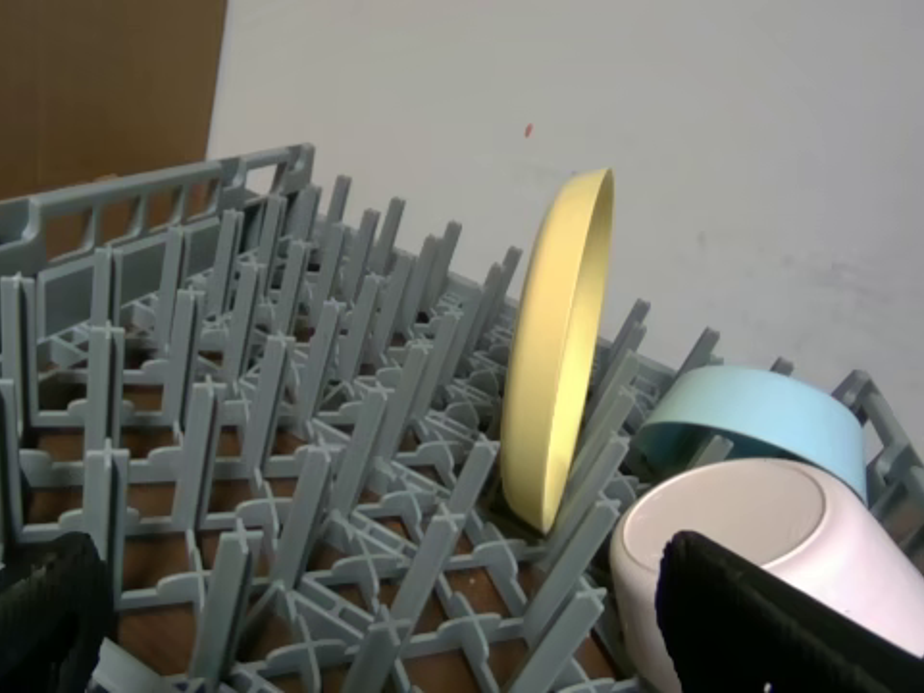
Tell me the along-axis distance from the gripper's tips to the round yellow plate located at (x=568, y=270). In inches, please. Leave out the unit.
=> 6.4
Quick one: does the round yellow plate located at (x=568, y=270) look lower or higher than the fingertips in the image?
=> higher
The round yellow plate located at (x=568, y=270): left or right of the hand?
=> right
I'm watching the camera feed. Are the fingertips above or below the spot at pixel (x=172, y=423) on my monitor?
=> below
